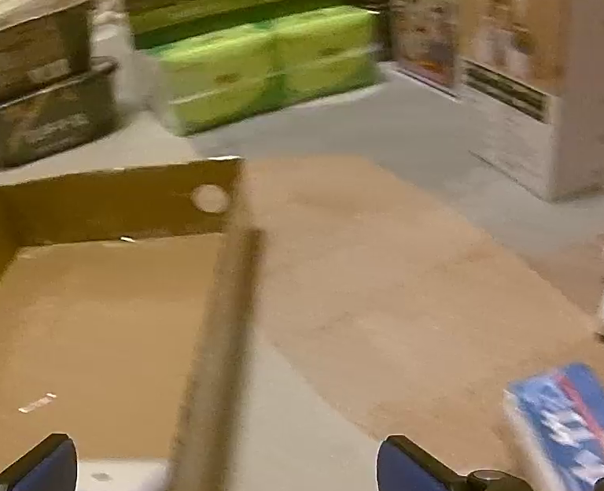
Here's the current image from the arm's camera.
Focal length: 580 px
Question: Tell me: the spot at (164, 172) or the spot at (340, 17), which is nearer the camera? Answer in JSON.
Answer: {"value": "spot at (164, 172)"}

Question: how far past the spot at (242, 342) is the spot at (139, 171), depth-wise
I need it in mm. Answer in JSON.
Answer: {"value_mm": 75}

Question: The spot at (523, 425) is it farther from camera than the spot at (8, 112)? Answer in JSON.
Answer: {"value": false}

